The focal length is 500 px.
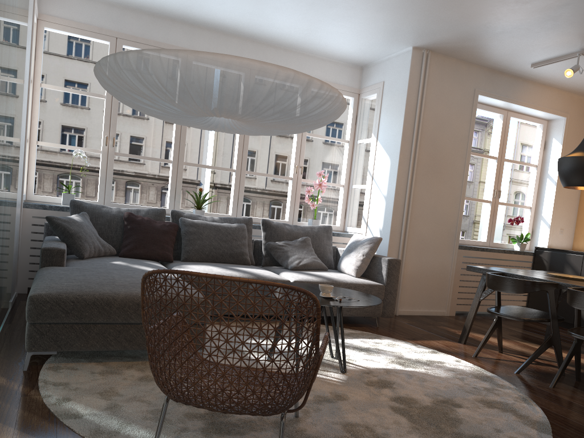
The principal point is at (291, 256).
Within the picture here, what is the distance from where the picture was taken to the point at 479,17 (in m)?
4.31

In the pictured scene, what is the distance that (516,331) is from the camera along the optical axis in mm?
5230

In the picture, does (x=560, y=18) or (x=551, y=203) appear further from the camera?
(x=551, y=203)

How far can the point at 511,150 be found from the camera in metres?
21.8

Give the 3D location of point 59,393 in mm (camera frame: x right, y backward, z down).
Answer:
(-1081, -2346, 634)

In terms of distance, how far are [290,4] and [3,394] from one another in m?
3.80

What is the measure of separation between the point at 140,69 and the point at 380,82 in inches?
149

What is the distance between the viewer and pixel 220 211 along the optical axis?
181ft

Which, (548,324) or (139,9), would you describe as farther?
(139,9)

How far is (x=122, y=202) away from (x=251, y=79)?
191 ft

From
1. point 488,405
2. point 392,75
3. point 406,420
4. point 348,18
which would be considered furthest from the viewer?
point 392,75

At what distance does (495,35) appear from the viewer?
15.2 ft

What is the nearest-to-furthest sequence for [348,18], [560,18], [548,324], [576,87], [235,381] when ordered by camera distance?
[235,381] < [548,324] < [560,18] < [348,18] < [576,87]

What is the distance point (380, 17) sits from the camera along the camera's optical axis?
451 centimetres

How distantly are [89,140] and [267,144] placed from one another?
20.0 m

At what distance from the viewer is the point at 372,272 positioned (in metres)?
4.86

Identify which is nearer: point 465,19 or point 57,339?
point 57,339

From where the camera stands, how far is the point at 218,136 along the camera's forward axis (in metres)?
54.9

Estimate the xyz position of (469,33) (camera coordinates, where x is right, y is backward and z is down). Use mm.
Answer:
(1637, -4661, -2066)

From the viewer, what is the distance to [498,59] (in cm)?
526

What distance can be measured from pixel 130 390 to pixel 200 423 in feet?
1.62

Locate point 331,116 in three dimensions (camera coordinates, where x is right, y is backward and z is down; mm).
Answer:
(227, -2931, -815)

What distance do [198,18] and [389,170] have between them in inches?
97.5
